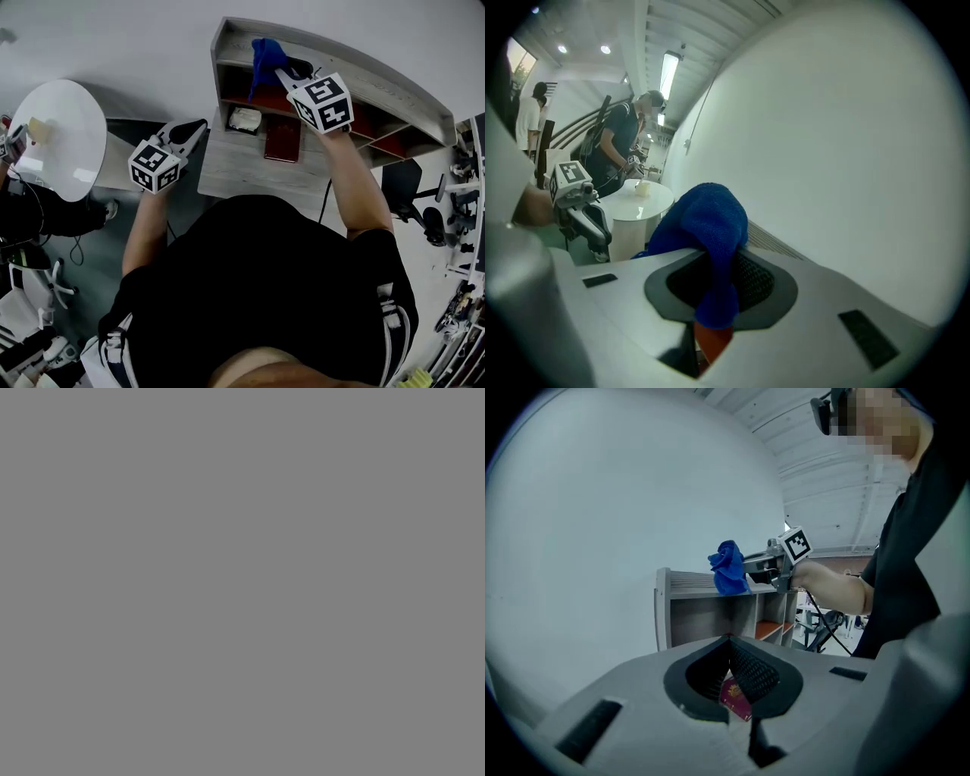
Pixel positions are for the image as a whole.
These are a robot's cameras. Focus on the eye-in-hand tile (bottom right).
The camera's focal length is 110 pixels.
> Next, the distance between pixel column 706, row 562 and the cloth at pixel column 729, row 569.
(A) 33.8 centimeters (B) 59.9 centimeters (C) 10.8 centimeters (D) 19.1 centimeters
D
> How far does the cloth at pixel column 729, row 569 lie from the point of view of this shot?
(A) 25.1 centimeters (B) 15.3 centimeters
A
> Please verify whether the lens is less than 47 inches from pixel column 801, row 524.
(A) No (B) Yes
A
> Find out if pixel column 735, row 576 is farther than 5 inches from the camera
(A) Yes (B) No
A
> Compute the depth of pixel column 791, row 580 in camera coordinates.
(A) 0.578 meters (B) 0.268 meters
B
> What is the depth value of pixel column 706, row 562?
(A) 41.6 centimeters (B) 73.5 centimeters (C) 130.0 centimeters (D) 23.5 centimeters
A
